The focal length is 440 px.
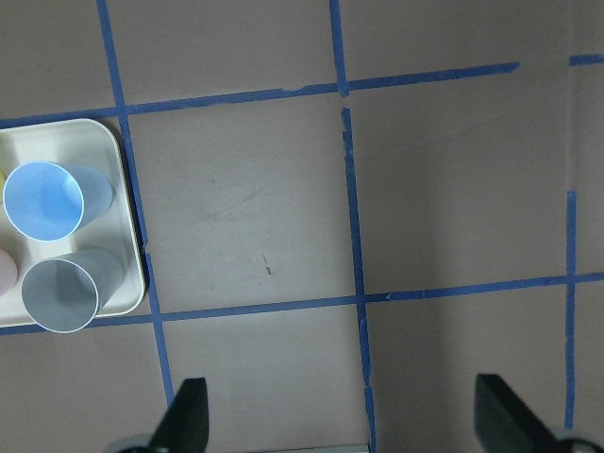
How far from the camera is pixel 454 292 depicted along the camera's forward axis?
1.650 ft

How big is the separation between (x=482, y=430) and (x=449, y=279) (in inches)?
14.84

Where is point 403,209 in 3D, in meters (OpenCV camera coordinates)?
(0.109, -0.021, 0.485)

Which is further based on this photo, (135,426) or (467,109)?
(135,426)

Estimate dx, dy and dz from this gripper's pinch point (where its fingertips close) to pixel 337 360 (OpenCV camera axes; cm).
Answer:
(2.7, 10.1, 36.2)

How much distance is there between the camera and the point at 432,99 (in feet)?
1.52

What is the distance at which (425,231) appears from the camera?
1.608 feet

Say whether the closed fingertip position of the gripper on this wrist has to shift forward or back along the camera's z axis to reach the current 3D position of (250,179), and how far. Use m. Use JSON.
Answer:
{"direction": "forward", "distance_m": 0.322}

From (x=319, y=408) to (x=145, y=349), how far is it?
22.1 centimetres

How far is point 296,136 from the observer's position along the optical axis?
1.548ft

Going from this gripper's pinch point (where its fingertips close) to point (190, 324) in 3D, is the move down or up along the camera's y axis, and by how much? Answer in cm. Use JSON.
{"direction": "down", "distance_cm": 5.6}

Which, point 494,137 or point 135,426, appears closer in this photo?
point 494,137

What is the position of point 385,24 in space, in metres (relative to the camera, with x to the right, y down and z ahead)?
(0.083, -0.209, 0.448)

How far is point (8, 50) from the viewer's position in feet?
1.51

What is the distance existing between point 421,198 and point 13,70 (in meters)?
0.46

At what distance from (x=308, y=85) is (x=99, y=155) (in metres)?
0.24

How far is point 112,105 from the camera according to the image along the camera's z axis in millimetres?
468

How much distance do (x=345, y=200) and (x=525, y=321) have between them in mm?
254

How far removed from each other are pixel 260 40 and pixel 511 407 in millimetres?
425

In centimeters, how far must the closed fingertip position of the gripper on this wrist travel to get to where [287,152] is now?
34.6

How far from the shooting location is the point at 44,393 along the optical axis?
53.6 cm

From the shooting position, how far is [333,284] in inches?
19.82

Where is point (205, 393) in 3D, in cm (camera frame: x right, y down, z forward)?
(-3.3, 5.4, 14.4)

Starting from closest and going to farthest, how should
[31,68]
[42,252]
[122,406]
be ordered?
[31,68]
[42,252]
[122,406]

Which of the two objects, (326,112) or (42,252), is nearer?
(326,112)

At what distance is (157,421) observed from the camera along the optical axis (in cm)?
54.2

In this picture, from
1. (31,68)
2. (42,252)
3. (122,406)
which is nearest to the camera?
(31,68)
